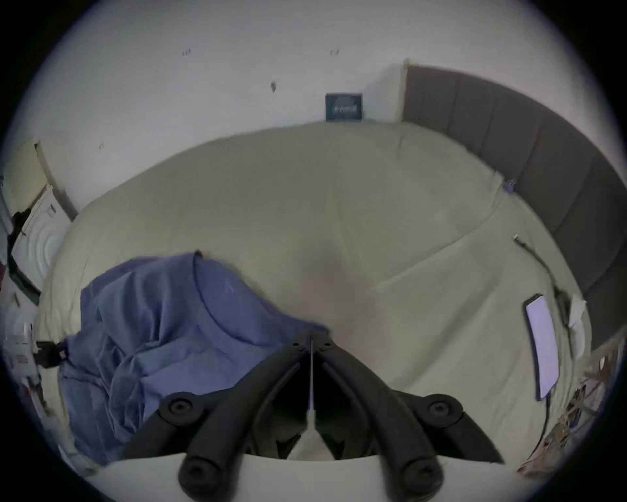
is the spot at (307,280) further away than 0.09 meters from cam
yep

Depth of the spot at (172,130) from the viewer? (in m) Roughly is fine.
I'd estimate 0.55 meters.

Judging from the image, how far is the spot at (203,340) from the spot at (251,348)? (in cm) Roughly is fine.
I'd say 6 centimeters.

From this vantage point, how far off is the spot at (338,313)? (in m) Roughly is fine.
Around 0.17 meters.

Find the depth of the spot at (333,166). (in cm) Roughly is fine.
It's about 34 centimeters away.

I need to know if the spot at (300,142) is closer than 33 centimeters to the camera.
nope

